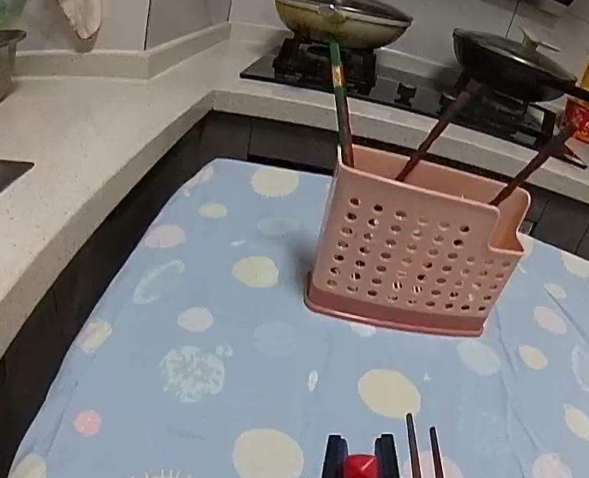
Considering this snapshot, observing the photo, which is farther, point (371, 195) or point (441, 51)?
point (441, 51)

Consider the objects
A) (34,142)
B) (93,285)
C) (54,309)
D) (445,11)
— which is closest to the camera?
(54,309)

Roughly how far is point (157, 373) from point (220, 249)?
17.5cm

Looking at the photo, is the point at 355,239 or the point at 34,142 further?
the point at 34,142

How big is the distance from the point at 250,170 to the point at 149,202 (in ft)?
0.465

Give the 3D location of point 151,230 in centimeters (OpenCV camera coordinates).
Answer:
(-15.9, -1.3, 50.3)

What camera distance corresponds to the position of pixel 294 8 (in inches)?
36.15

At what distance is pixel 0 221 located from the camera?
0.378 meters

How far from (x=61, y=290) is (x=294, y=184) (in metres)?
0.322

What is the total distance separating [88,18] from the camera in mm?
735

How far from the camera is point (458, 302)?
0.416 m

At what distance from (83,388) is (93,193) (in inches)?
8.06

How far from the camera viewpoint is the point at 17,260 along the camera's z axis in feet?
1.101

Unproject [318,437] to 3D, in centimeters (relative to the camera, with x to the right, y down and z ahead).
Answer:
(1.5, 14.1, 31.2)

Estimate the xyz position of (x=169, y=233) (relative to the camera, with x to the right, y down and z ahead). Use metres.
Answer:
(-0.136, -0.009, 0.497)

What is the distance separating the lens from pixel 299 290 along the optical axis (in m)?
0.451

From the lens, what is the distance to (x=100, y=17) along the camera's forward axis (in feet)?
2.454

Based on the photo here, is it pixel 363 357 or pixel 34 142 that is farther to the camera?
pixel 34 142

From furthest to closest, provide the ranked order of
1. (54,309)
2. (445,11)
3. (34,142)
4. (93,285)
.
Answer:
(445,11)
(34,142)
(93,285)
(54,309)

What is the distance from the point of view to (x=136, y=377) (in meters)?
0.328

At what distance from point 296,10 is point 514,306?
75.7cm

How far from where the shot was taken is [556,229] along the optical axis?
2.843 ft

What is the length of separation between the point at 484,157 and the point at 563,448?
59.6 cm
